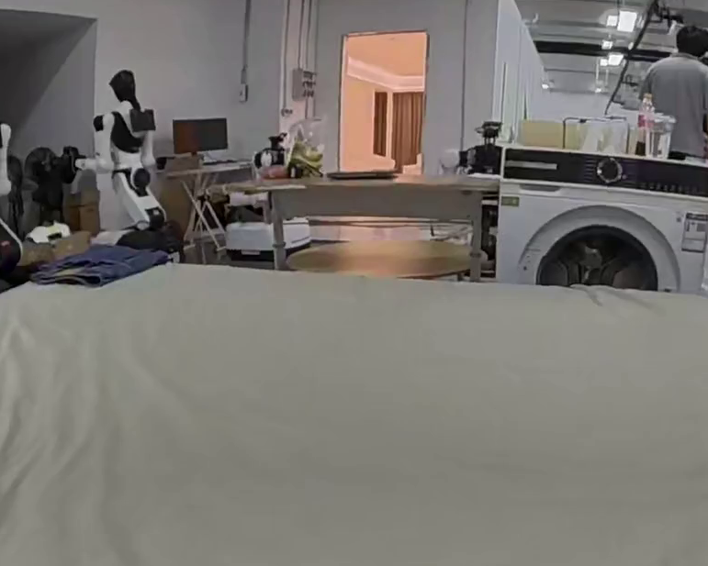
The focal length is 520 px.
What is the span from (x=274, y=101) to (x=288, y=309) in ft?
19.115

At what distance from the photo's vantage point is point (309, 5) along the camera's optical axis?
20.610ft

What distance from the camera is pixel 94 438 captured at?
0.467 m

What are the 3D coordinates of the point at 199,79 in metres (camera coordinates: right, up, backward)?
(-1.904, 2.371, -5.855)

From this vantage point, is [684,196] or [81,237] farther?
[81,237]

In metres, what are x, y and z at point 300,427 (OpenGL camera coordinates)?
(-0.052, -0.129, -0.470)

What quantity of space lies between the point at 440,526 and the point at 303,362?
13.07 inches

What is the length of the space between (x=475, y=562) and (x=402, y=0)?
22.556 feet

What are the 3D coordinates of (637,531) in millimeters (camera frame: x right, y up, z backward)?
(183, -166, -283)

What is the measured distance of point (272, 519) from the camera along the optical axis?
342 mm

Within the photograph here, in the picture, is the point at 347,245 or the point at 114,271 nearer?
the point at 114,271

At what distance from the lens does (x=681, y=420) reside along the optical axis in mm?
419

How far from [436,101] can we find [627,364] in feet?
20.036

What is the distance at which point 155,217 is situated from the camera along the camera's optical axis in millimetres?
3908

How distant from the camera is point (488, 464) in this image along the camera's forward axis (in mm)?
386

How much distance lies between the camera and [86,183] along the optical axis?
4832 mm

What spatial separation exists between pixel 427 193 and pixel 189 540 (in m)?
1.396

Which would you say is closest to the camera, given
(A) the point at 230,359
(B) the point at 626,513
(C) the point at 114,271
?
(B) the point at 626,513

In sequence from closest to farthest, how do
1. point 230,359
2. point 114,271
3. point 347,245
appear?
point 230,359 < point 114,271 < point 347,245

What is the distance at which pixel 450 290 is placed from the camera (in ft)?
3.157

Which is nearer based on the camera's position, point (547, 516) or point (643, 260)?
point (547, 516)

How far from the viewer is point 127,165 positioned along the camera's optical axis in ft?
12.451

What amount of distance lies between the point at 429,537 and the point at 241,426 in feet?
0.746
